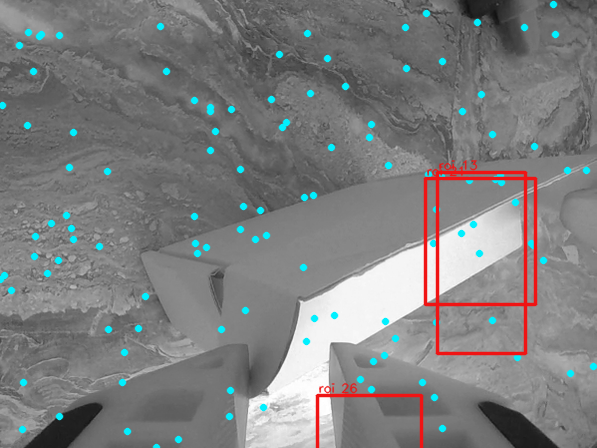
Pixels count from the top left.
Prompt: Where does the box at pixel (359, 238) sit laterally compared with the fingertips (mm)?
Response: Right 22 millimetres.

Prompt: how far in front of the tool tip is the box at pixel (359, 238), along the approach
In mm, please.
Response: About 37 millimetres.

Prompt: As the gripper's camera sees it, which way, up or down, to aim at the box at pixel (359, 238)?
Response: Up.

